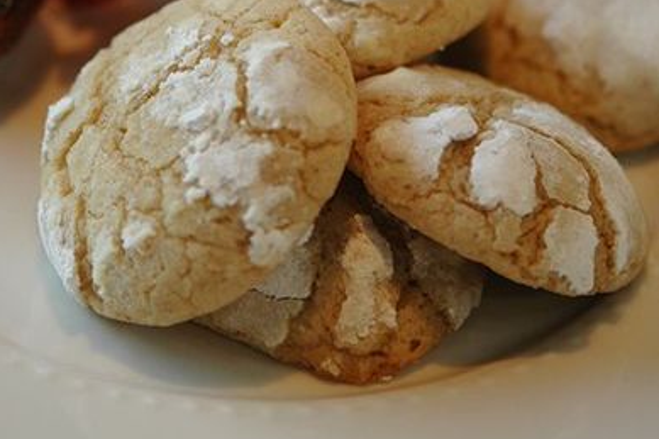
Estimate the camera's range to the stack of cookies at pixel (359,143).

34.3 cm

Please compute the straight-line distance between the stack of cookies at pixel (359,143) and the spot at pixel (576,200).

3.9 cm

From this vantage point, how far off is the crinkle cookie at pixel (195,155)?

33.2 cm

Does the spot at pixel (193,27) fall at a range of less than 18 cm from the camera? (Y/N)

N

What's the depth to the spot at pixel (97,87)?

36.1 cm

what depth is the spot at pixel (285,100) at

33.1 cm

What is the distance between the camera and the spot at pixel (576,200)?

33.8 cm

